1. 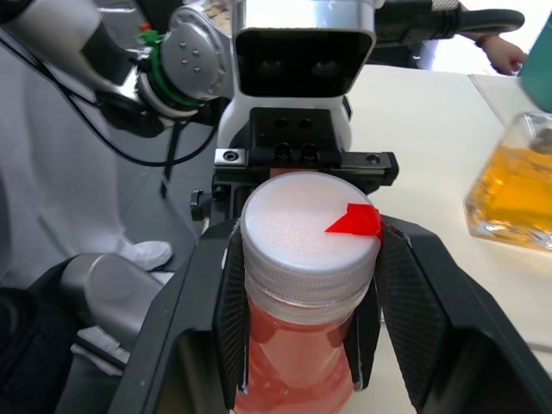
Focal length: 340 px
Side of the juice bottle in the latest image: right.
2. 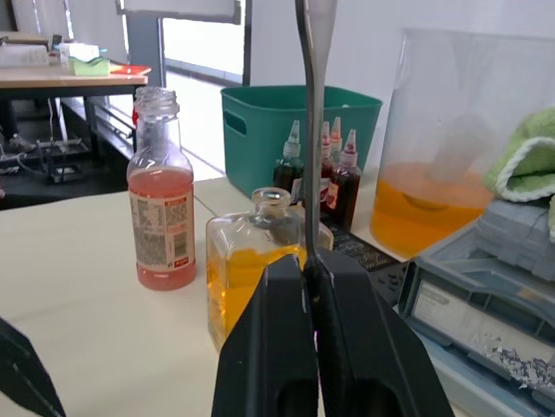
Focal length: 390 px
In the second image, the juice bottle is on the left.
